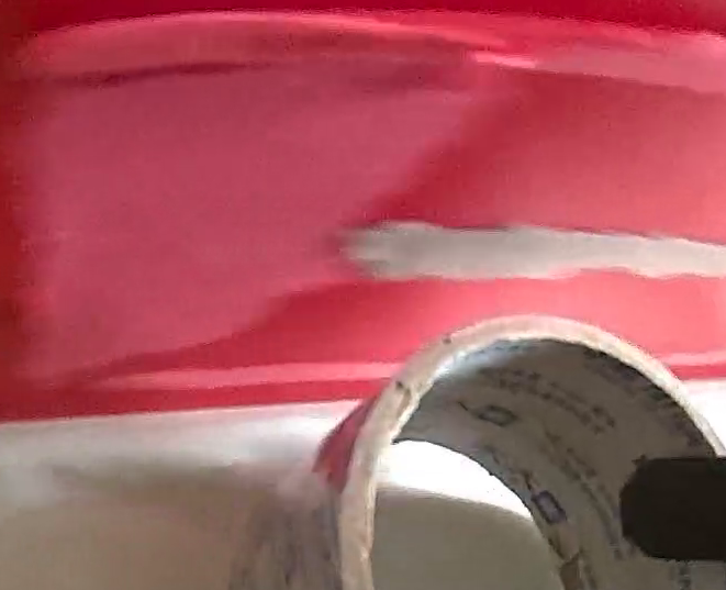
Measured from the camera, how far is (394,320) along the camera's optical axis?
0.178 meters

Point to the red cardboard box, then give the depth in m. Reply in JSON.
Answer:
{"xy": [246, 162], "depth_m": 0.131}

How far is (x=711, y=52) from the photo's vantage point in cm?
12.3

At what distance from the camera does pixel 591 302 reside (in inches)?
7.25

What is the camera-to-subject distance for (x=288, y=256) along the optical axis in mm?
153

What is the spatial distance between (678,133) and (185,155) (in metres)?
0.085

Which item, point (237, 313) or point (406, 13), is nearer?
point (406, 13)

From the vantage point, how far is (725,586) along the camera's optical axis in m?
0.122

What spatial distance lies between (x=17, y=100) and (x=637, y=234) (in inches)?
4.74

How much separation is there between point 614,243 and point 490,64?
0.060m

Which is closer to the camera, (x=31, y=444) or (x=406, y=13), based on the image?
(x=406, y=13)

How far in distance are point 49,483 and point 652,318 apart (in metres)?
0.149

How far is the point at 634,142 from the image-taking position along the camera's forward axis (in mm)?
140

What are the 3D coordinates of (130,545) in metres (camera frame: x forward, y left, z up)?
(0.172, 0.052, -0.055)

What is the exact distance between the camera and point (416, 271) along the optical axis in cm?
16.4

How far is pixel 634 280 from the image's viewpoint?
0.179 meters

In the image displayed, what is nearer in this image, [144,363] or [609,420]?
[609,420]

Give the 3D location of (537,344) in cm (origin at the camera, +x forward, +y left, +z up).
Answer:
(12.6, -2.7, -0.7)
